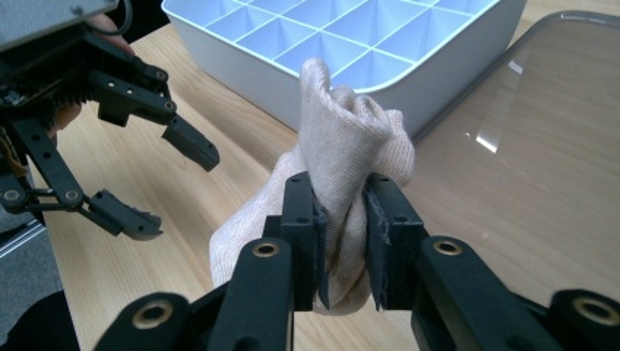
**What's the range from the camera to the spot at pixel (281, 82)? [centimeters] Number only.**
23.5

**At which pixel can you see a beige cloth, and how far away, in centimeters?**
(351, 146), 7.9 centimetres

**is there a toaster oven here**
No

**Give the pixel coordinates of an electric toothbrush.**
Can't see any electric toothbrush

